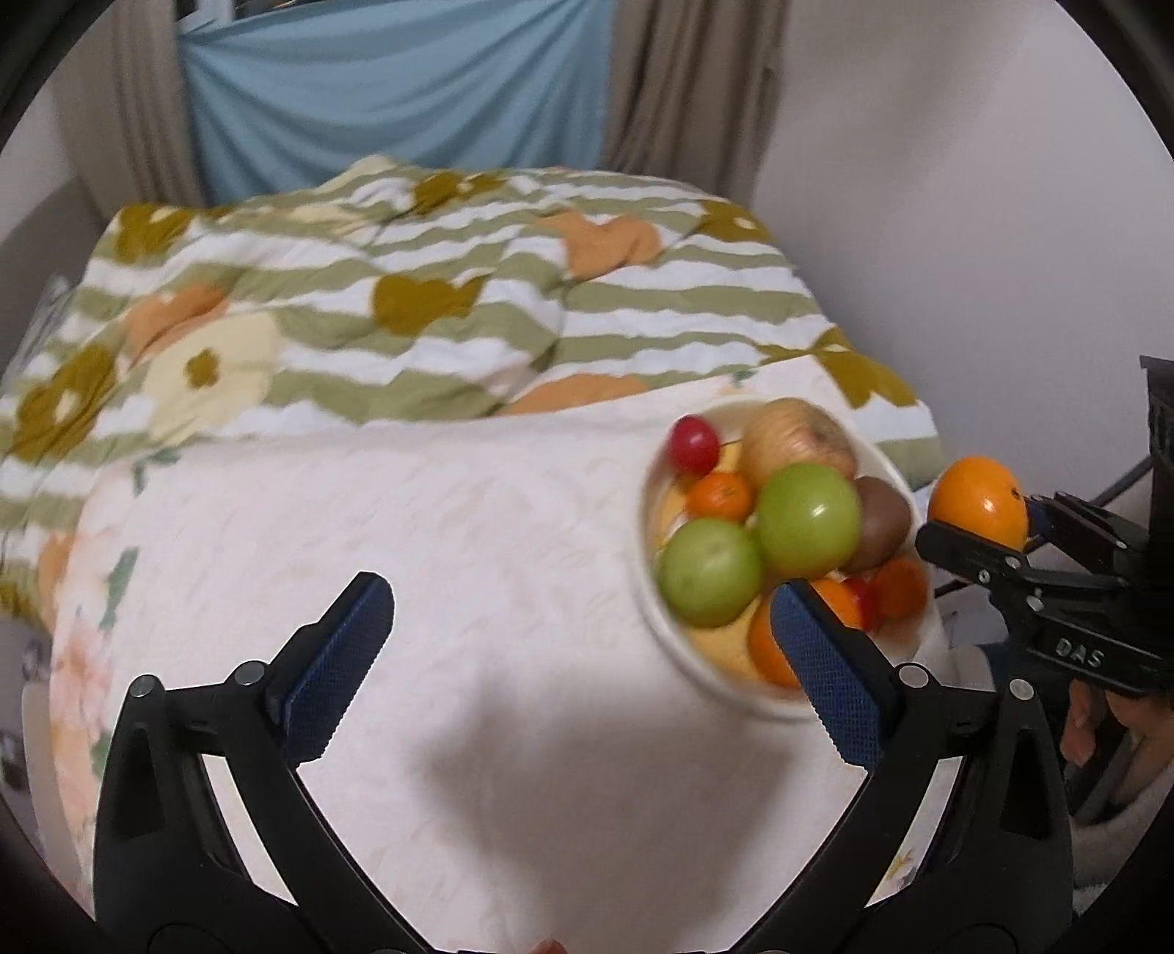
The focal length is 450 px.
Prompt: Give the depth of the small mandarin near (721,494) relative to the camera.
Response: 22.9 cm.

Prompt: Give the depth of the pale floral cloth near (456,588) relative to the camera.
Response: 22.3 cm.

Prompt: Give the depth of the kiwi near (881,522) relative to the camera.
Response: 21.9 cm.

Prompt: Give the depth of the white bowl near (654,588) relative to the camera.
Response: 19.9 cm.

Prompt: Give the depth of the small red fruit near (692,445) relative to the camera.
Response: 23.3 cm.

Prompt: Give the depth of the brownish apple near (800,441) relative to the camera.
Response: 21.5 cm.

